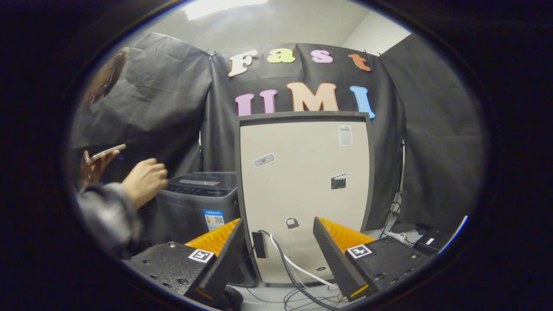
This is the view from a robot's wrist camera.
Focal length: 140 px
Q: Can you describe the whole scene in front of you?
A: A pale upright panel with a dark frame stands in the middle, with a dark grey appliance to its left and colourful letters on the backdrop above it. Someone on the left is holding up a phone-like object, and cables run across the lower part of the view. My two gripper fingers reach in from the bottom.
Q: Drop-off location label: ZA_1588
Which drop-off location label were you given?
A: The drop-off location label is ZA_1588.
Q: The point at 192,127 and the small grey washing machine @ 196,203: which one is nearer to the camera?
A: the small grey washing machine @ 196,203
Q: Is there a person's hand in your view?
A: Yes, a person's hands are visible on the left side.
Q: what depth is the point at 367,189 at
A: 35.7 cm
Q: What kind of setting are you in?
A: I'm in an indoor space with dark sheeting hung around the walls.
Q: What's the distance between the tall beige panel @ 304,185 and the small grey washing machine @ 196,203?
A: 32.3 cm
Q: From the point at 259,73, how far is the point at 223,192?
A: 100.0 cm
